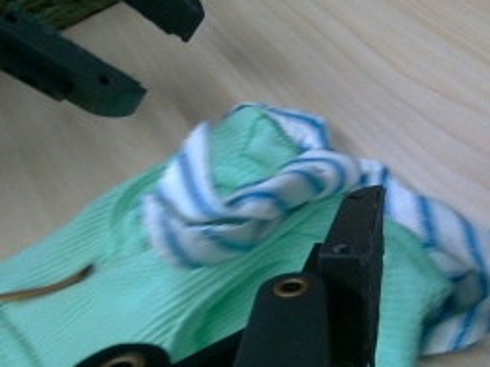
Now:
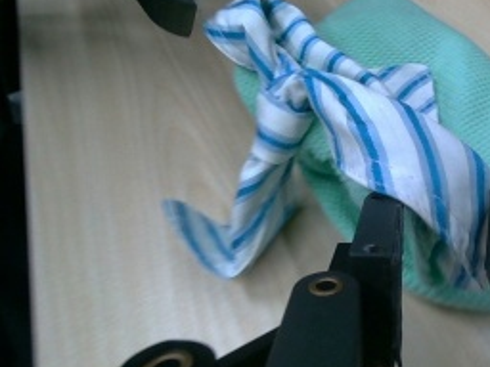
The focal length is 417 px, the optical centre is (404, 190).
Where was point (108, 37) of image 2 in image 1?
out of view
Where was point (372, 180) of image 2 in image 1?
moved
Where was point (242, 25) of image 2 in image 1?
moved
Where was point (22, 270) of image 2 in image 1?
out of view
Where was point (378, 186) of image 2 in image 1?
moved
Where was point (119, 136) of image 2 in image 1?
out of view
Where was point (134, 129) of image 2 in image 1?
out of view
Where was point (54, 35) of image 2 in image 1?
out of view
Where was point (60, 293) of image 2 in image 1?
out of view
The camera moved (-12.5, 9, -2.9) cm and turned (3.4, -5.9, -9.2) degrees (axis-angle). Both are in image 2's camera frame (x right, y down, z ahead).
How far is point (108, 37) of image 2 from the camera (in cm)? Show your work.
Match in image 1: out of view, so can't triangulate
Depth ≈ 27.1 cm
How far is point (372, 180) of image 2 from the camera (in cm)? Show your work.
Match in image 1: it moved, so can't triangulate
Depth ≈ 9.4 cm
